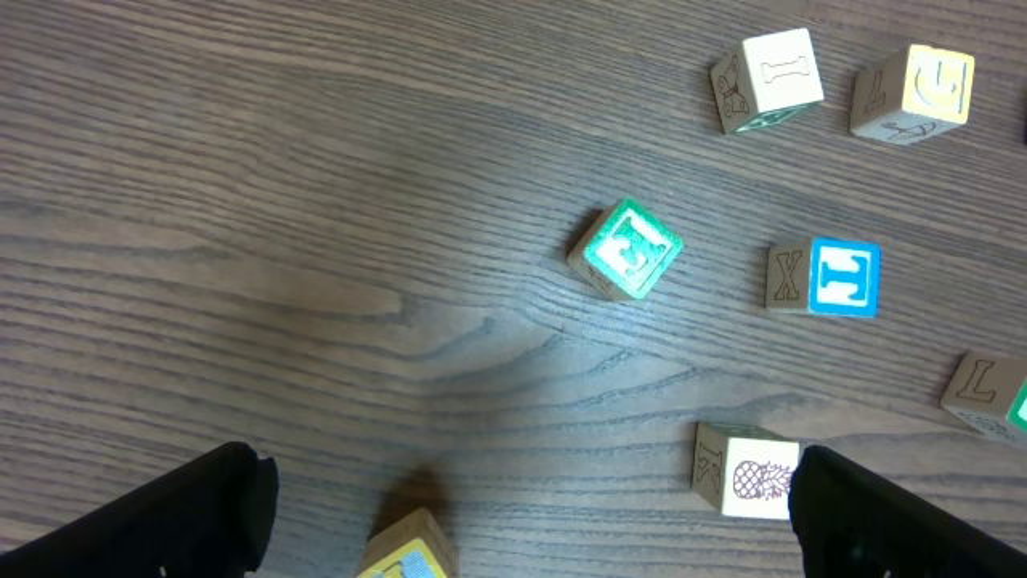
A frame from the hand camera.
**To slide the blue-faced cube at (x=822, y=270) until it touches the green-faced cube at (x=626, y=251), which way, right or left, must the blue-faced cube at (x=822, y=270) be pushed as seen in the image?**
left

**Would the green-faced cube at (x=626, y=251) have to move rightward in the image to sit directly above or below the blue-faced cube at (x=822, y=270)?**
yes

